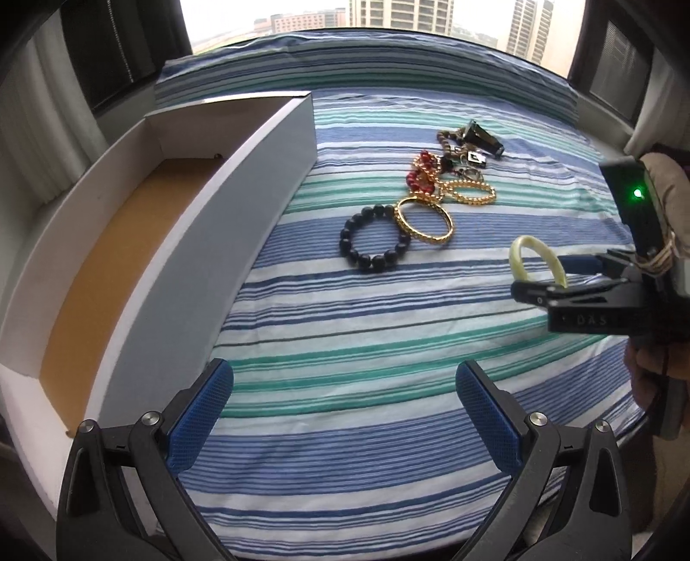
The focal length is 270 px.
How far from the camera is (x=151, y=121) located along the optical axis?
0.292 metres

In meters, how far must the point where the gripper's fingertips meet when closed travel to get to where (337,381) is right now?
0.078

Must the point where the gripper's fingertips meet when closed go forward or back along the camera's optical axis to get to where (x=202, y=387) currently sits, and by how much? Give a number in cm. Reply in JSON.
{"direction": "back", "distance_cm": 4.5}

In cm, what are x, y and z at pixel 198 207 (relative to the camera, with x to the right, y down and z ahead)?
(-9.8, -5.3, 15.6)

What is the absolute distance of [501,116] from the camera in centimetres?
42.8

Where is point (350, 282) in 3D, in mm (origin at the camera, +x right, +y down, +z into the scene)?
(7, -4, 239)

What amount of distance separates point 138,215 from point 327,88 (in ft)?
1.507

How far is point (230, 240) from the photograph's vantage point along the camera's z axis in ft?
0.659

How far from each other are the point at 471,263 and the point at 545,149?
410 mm

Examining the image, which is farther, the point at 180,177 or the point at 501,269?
the point at 180,177

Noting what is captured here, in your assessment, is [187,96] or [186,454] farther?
[187,96]

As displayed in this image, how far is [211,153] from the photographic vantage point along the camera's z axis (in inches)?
13.27

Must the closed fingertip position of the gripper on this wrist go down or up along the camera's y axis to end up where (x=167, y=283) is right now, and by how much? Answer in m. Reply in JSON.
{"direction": "up", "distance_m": 0.036}

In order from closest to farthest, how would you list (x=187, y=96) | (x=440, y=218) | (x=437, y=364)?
(x=437, y=364) → (x=440, y=218) → (x=187, y=96)

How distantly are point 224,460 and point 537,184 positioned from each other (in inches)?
20.51

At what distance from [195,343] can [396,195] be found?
10.15 inches

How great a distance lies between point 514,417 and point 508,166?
0.409 m

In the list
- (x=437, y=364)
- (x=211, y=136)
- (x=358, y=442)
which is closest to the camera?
(x=358, y=442)

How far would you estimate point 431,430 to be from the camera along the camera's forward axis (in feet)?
0.577

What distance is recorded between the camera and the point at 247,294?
0.235 m

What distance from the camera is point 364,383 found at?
196 mm

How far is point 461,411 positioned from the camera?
0.181 metres

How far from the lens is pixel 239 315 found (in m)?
0.224

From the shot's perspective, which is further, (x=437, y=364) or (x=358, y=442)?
(x=437, y=364)

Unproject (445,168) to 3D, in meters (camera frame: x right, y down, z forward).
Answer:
(0.138, -0.158, 0.314)

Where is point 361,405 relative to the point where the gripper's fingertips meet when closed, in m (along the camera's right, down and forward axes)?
(0.014, 0.056, 0.057)

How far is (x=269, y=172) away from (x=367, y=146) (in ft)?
0.598
